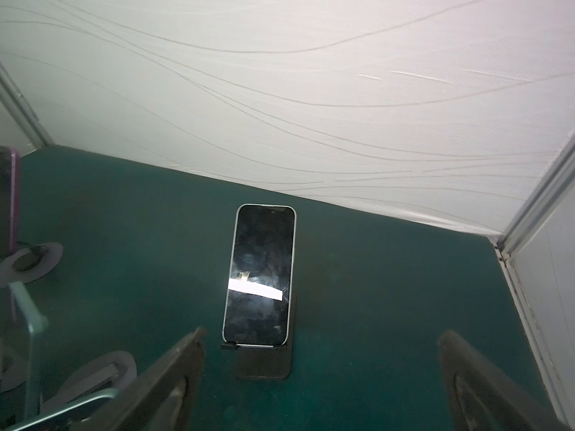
| true distance the surface at column 164, row 135 to the surface at column 119, row 230 | 228 millimetres |
| the surface at column 568, row 387 distance from lens | 281 millimetres |
| sensor-to-surface at column 567, row 275 distance | 321 millimetres |
| sensor-to-surface at column 494, row 50 distance | 290 millimetres |
| camera depth of the surface at column 164, row 135 | 614 millimetres |
| the surface at column 183, row 134 depth | 591 millimetres |
| estimated depth of the surface at column 538, row 69 | 285 millimetres |
| distance camera to the surface at column 119, row 230 | 517 millimetres |
